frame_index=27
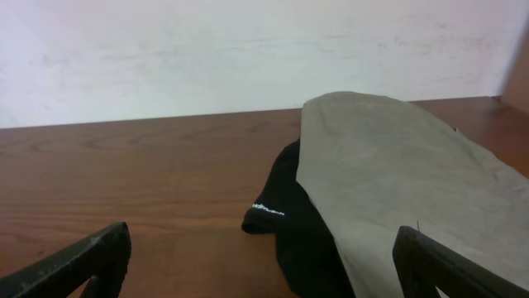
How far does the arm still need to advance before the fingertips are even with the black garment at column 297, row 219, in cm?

16.9 cm

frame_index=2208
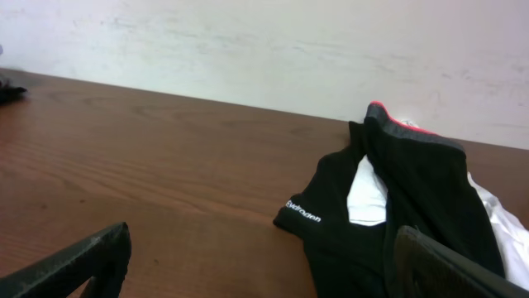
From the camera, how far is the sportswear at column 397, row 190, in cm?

34.7 cm

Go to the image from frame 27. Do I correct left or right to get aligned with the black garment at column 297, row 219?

Right

